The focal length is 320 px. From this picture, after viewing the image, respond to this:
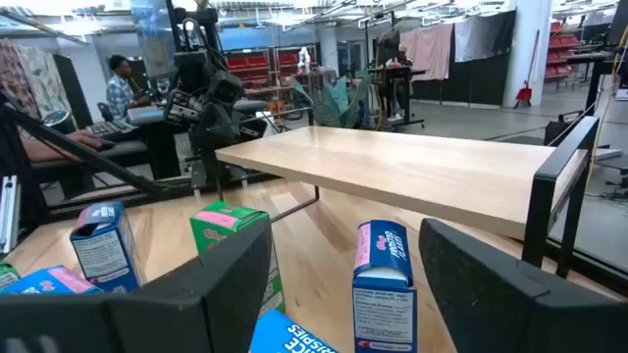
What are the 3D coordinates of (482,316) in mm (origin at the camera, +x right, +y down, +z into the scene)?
(39, 32, 73)

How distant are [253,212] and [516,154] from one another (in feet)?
0.905

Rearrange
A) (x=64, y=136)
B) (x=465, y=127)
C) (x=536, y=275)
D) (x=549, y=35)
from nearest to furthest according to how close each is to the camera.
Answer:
(x=536, y=275), (x=64, y=136), (x=465, y=127), (x=549, y=35)

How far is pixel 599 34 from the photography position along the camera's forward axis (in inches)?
137.20

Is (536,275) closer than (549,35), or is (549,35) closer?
(536,275)

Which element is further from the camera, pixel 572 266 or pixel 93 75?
pixel 93 75

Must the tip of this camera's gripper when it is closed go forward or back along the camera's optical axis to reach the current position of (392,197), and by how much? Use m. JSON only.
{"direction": "forward", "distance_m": 0.155}

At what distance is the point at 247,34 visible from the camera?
375.1cm

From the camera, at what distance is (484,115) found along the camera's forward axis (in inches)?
142.74

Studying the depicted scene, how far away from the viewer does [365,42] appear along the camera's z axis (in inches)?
158.23

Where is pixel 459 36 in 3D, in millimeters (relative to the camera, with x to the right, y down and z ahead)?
(1838, -1807, 4043)

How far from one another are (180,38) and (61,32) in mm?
3849

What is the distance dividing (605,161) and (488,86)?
1.839 metres

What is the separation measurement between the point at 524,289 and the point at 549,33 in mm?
4652

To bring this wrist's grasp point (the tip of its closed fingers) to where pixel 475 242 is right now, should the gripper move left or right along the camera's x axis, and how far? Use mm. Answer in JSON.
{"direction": "right", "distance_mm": 32}

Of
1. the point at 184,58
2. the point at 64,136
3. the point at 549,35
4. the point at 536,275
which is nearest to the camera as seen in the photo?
the point at 536,275

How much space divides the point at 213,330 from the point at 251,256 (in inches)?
0.92

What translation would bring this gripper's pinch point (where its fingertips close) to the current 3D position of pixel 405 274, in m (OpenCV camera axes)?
(0.048, 0.044, 0.098)

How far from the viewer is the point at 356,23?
4014mm

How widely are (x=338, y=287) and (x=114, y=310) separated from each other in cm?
36.8

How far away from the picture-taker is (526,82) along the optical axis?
375.7cm

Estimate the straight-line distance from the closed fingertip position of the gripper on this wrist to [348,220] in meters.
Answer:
0.438

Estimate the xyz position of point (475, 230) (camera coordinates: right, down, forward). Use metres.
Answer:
(0.221, 0.074, 0.440)

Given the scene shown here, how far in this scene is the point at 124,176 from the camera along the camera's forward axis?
707mm

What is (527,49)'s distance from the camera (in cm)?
367.2

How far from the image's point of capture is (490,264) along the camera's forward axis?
7.2cm

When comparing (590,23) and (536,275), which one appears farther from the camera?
(590,23)
